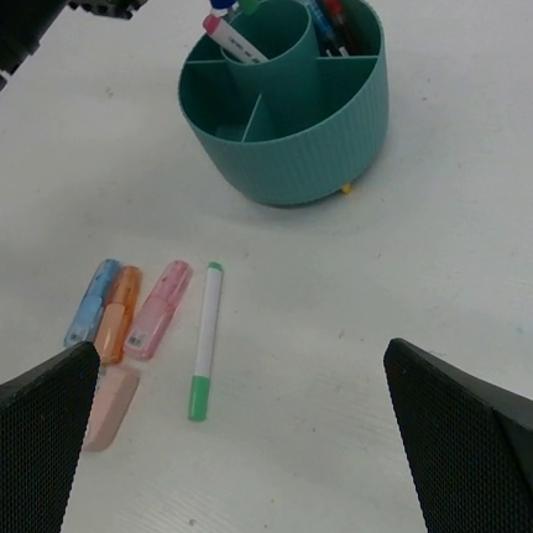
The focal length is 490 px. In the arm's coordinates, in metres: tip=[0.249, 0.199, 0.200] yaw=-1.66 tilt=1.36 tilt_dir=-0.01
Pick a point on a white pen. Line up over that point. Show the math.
White pen: at (218, 29)
Spot straight below the gripper: (343, 440)
Gap right in the picture ≈ -0.033 m
Gap up in the picture ≈ 0.225 m
Picture right, in the arm's axes = (cos(yaw), sin(yaw)) = (cos(-1.66), sin(-1.66)) = (-0.089, -0.996)
Picture up, in the arm's axes = (-sin(yaw), cos(yaw)) = (0.996, -0.089)
Move = gap right × picture right + gap up × picture up = -0.033 × (-0.089, -0.996) + 0.225 × (0.996, -0.089) = (0.227, 0.013) m
Goal = tip + move = (0.249, 0.199) + (0.227, 0.013) = (0.476, 0.212) m
Length of the move = √(0.227² + 0.013²) = 0.227 m
Lined up to begin with (within 0.02 m)? 0.227 ≥ 0.02, so no
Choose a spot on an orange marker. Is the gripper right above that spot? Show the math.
Orange marker: at (119, 311)
Spot straight below the gripper: (343, 440)
Gap right in the picture ≈ -0.168 m
Gap up in the picture ≈ 0.106 m
Picture right, in the arm's axes = (cos(yaw), sin(yaw)) = (cos(-1.66), sin(-1.66)) = (-0.089, -0.996)
Picture up, in the arm's axes = (-sin(yaw), cos(yaw)) = (0.996, -0.089)
Move = gap right × picture right + gap up × picture up = -0.168 × (-0.089, -0.996) + 0.106 × (0.996, -0.089) = (0.121, 0.158) m
Goal = tip + move = (0.249, 0.199) + (0.121, 0.158) = (0.370, 0.357) m
Length of the move = √(0.121² + 0.158²) = 0.199 m
Lined up (within 0.02 m)? 0.199 ≥ 0.02, so no
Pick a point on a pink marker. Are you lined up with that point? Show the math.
Pink marker: at (152, 320)
Spot straight below the gripper: (343, 440)
Gap right in the picture ≈ -0.137 m
Gap up in the picture ≈ 0.094 m
Picture right, in the arm's axes = (cos(yaw), sin(yaw)) = (cos(-1.66), sin(-1.66)) = (-0.089, -0.996)
Picture up, in the arm's axes = (-sin(yaw), cos(yaw)) = (0.996, -0.089)
Move = gap right × picture right + gap up × picture up = -0.137 × (-0.089, -0.996) + 0.094 × (0.996, -0.089) = (0.106, 0.128) m
Goal = tip + move = (0.249, 0.199) + (0.106, 0.128) = (0.355, 0.327) m
Length of the move = √(0.106² + 0.128²) = 0.166 m
Lined up (within 0.02 m)? 0.166 ≥ 0.02, so no
